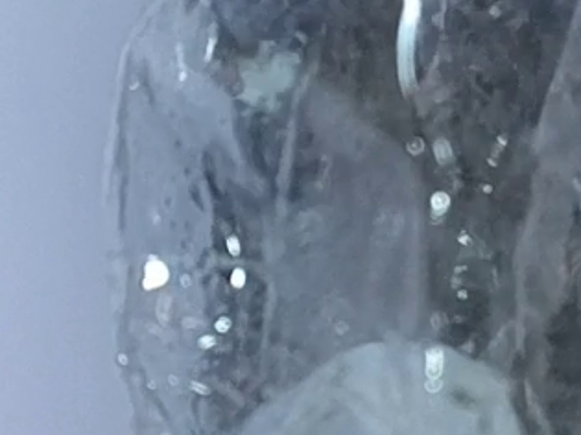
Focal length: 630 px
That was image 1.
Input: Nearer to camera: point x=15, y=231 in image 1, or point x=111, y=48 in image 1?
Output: point x=15, y=231 in image 1
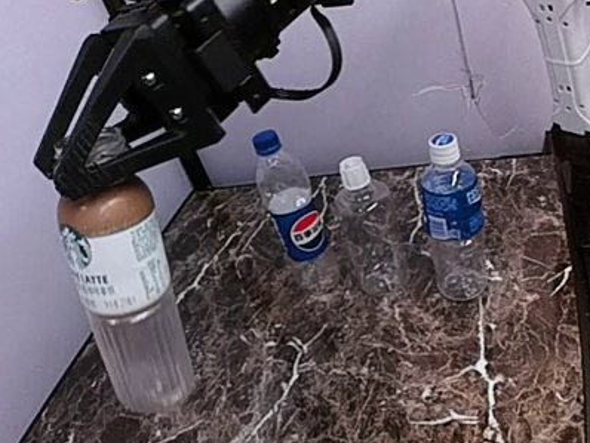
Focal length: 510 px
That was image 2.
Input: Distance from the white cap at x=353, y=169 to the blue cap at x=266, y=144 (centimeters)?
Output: 10.4 centimetres
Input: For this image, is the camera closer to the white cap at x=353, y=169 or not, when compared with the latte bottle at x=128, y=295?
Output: no
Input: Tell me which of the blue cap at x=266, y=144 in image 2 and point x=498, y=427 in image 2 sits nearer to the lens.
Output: point x=498, y=427 in image 2
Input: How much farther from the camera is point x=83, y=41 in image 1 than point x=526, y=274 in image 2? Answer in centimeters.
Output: 14.0 centimetres
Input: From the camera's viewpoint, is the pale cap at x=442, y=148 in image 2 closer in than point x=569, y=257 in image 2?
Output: yes
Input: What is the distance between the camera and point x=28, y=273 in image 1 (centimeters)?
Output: 64.8 centimetres
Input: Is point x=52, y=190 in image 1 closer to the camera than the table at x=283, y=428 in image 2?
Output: no
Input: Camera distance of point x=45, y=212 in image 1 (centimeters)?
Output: 67.1 centimetres
